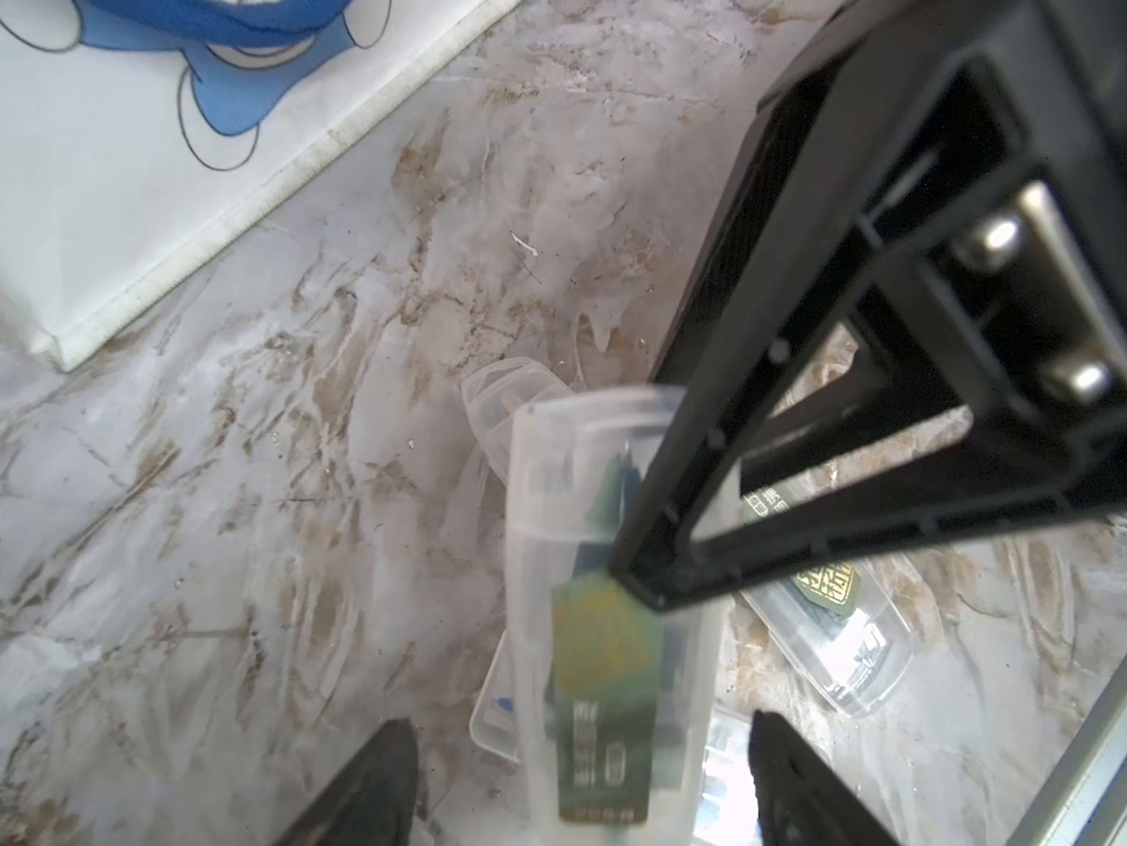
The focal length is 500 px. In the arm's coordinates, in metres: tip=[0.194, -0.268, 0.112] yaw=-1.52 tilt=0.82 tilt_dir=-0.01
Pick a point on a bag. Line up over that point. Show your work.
Bag: pixel (106, 133)
Spot straight below the gripper: (573, 695)
Offset right in the image ≈ -0.182 m
Offset up in the image ≈ 0.193 m
Image right, in the arm's axes = (cos(yaw), sin(yaw)) = (cos(-1.52), sin(-1.52)) = (0.051, -0.999)
Image up, in the arm's axes = (-sin(yaw), cos(yaw)) = (0.999, 0.051)
Move = offset right × image right + offset up × image up = -0.182 × (0.051, -0.999) + 0.193 × (0.999, 0.051) = (0.184, 0.192) m
Target = tip + move = (0.194, -0.268) + (0.184, 0.192) = (0.378, -0.076) m
Distance to move = √(0.184² + 0.192²) = 0.266 m
Lined up before moving (within 0.02 m)? 0.266 ≥ 0.02, so no
